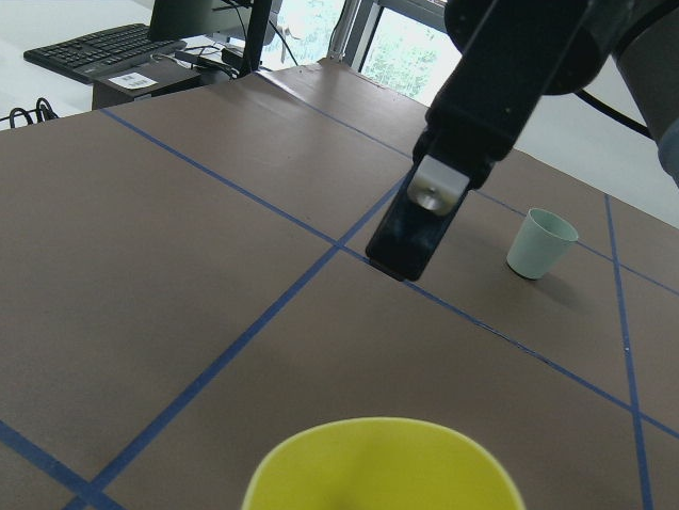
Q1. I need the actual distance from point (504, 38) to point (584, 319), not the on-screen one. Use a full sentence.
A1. In the real scene, point (504, 38) and point (584, 319) are separated by 64.2cm, point to point.

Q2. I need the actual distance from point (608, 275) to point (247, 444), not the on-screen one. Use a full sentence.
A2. In the real scene, point (608, 275) and point (247, 444) are separated by 70.9cm, point to point.

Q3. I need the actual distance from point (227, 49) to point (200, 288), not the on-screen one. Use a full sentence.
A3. In the real scene, point (227, 49) and point (200, 288) are separated by 83.6cm, point to point.

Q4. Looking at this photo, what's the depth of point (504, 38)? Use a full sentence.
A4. The camera is separated from point (504, 38) by 14.7cm.

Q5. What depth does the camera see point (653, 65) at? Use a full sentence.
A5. The estimated depth of point (653, 65) from the camera is 28.3cm.

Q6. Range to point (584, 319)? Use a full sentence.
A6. By my estimate, point (584, 319) is 69.5cm from the camera.

